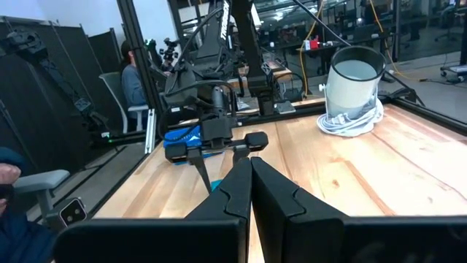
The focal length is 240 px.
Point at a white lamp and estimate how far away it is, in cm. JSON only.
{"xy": [354, 106], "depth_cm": 55.0}
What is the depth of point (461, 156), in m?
0.406
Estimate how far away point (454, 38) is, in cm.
417.1
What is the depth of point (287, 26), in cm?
456.2
